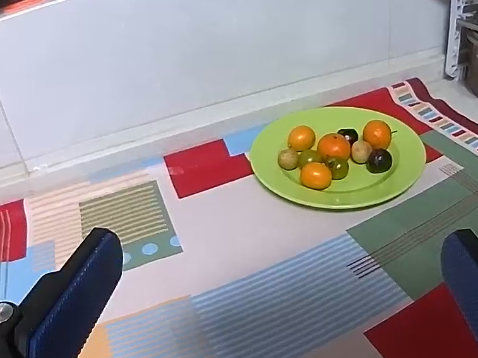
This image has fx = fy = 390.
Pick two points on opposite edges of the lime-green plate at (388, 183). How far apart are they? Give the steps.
True size ≈ 21.7 cm
Edge pixels: (247, 158), (425, 158)
Size in the image = 425 - 247 = 178 px
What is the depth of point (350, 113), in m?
0.556
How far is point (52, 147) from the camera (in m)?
0.433
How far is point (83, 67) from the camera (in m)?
0.416
